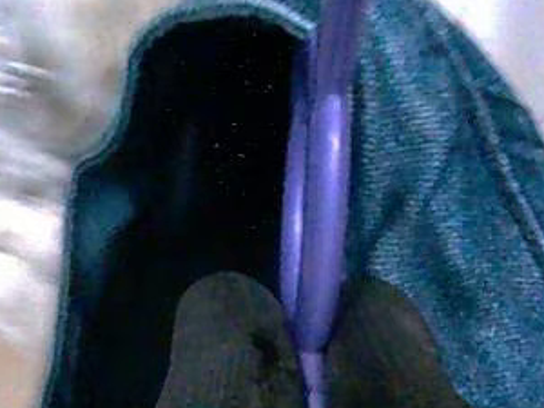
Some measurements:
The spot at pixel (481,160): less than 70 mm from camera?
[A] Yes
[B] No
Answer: B
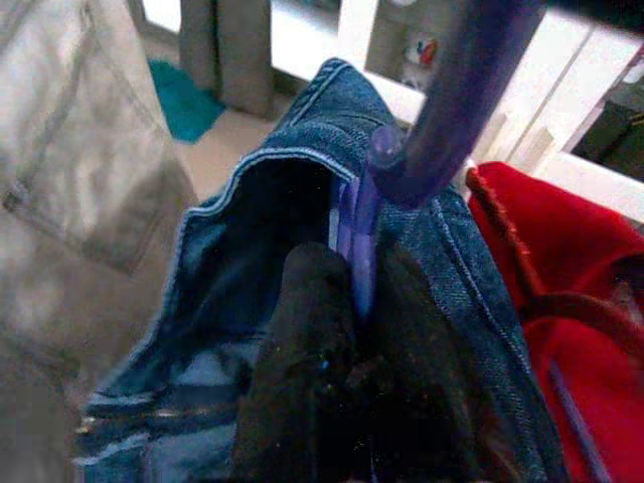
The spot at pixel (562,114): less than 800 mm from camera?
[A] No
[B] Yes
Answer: B
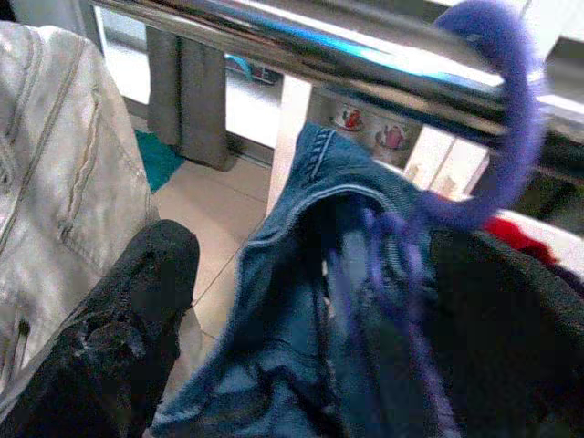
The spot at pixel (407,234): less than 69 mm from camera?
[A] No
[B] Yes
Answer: A
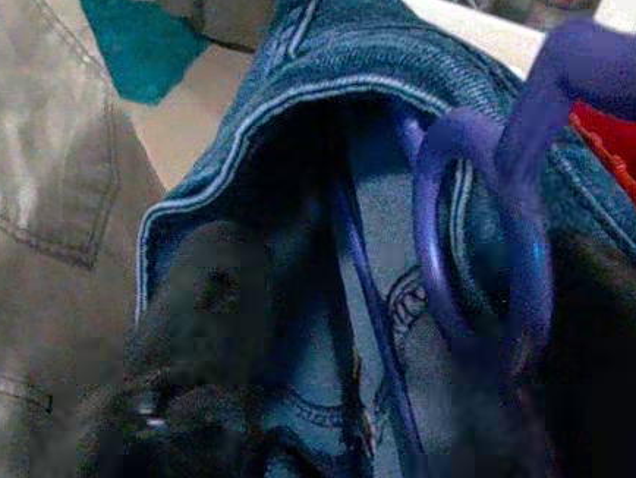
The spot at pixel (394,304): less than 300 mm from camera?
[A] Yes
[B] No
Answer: A
